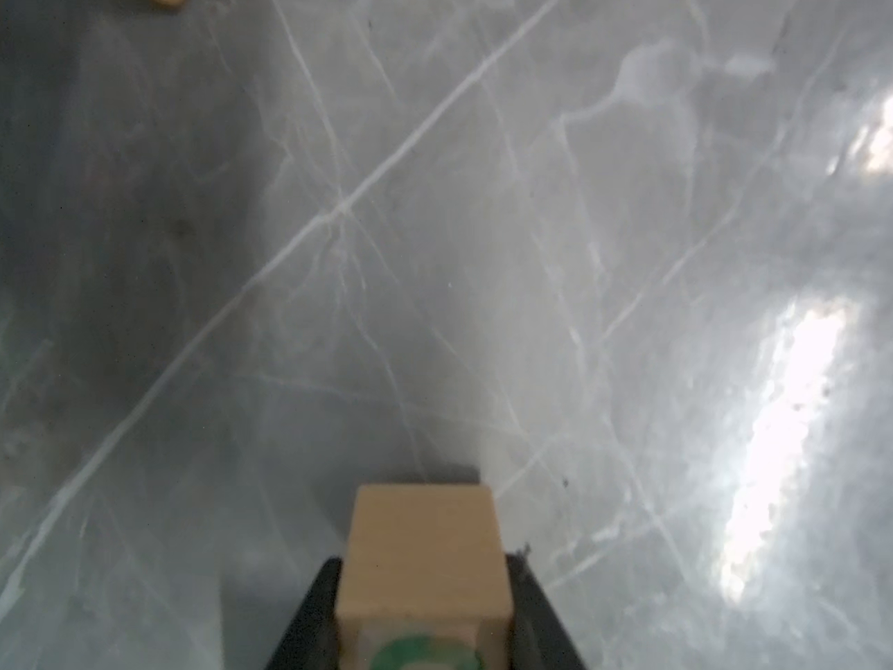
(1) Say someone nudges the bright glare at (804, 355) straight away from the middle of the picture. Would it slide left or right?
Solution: Right
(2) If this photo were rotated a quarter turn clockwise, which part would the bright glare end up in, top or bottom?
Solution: Bottom
